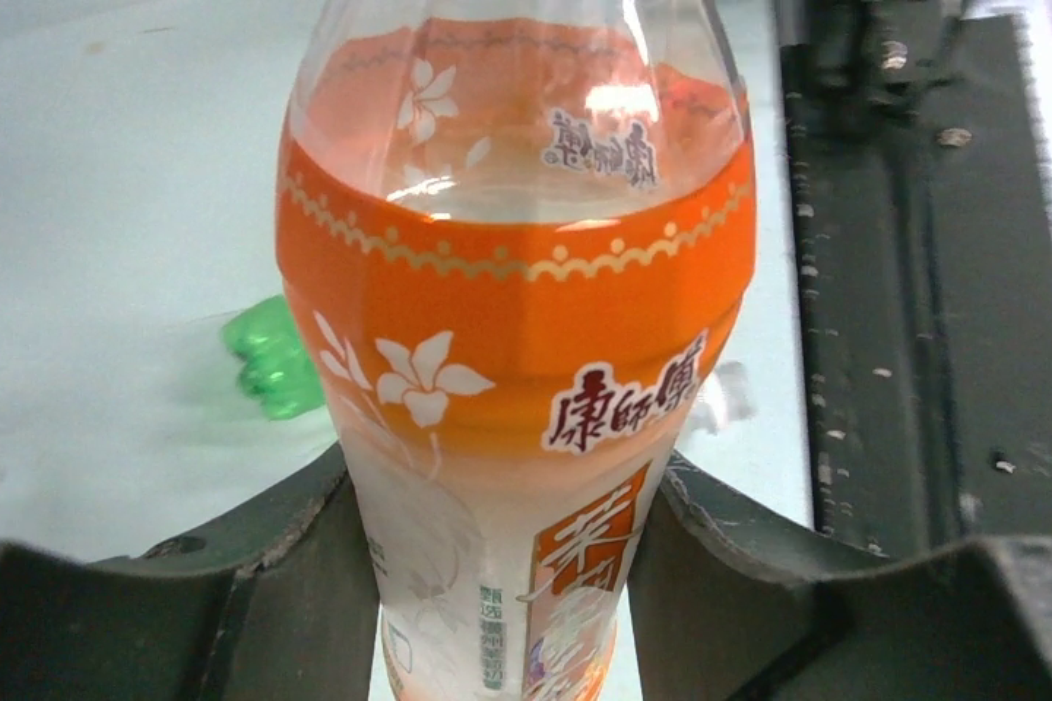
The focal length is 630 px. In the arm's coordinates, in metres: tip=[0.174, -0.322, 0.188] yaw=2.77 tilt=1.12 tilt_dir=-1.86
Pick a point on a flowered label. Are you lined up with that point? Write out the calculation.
Flowered label: at (582, 152)
Spot straight below the gripper: (509, 426)
Error right in the image ≈ 0.024 m
Error up in the image ≈ 0.017 m
Image right, in the arm's axes = (cos(yaw), sin(yaw)) = (cos(2.77), sin(2.77)) = (-0.932, 0.363)
Image up, in the arm's axes = (-sin(yaw), cos(yaw)) = (-0.363, -0.932)
Move = error right × image right + error up × image up = 0.024 × (-0.932, 0.363) + 0.017 × (-0.363, -0.932) = (-0.029, -0.007) m
Target = tip + move = (0.174, -0.322) + (-0.029, -0.007) = (0.145, -0.329) m
Length of the move = √((-0.029)² + (-0.007)²) = 0.030 m
Lined up (within 0.02 m)? 0.030 ≥ 0.02, so no
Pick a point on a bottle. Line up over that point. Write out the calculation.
Bottle: at (517, 211)
Spot straight below the gripper: (509, 426)
Error right in the image ≈ 0.018 m
Error up in the image ≈ 0.010 m
Image right, in the arm's axes = (cos(yaw), sin(yaw)) = (cos(2.77), sin(2.77)) = (-0.932, 0.363)
Image up, in the arm's axes = (-sin(yaw), cos(yaw)) = (-0.363, -0.932)
Move = error right × image right + error up × image up = 0.018 × (-0.932, 0.363) + 0.010 × (-0.363, -0.932) = (-0.020, -0.003) m
Target = tip + move = (0.174, -0.322) + (-0.020, -0.003) = (0.154, -0.325) m
Length of the move = √((-0.020)² + (-0.003)²) = 0.02022 m
Lined up already (within 0.02 m)? 0.02022 ≥ 0.02, so no
